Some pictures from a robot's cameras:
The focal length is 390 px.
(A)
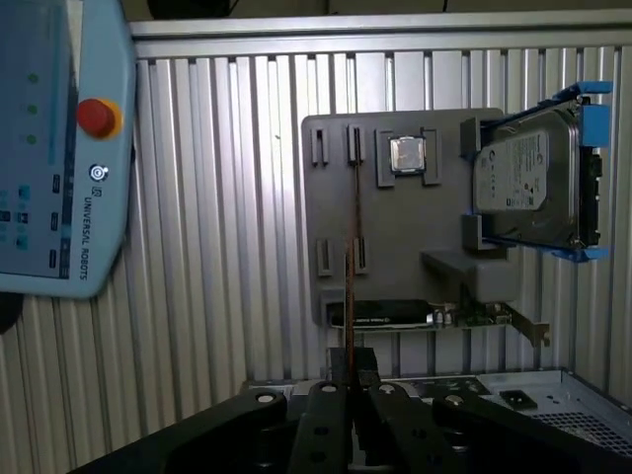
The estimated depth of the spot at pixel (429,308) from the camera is 34.9 cm.
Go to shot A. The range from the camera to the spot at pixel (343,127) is 38.9 cm.
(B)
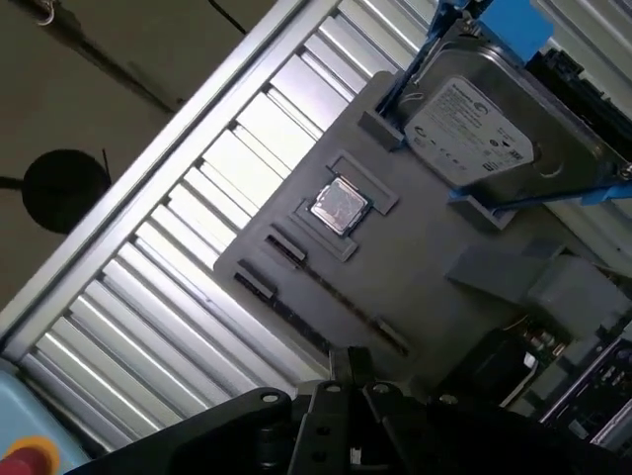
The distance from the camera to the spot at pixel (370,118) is 26.8 cm.
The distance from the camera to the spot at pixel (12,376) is 28.5 cm.
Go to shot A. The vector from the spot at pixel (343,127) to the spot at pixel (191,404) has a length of 33.4 cm.
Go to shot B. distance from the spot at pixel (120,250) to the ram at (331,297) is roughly 17.1 cm
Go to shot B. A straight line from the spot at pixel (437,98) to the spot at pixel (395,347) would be 18.6 cm long.
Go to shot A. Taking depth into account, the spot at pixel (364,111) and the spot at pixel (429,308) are 20.4 cm apart.
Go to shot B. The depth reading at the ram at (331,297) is 30.5 cm.
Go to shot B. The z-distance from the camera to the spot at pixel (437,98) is 20.9 cm.
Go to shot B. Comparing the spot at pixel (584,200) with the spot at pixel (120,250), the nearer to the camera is the spot at pixel (584,200).
